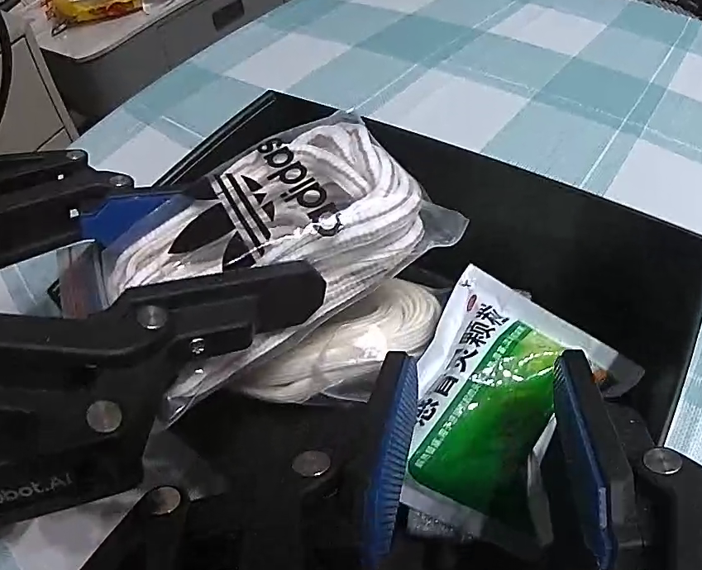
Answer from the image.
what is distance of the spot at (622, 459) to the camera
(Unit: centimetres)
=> 7.3 centimetres
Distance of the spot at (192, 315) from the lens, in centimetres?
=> 11.3 centimetres
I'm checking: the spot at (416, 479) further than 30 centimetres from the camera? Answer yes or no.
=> No
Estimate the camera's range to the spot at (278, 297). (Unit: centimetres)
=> 12.6 centimetres
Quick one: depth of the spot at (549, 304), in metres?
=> 0.165 metres
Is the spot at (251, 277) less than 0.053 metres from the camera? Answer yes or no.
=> No
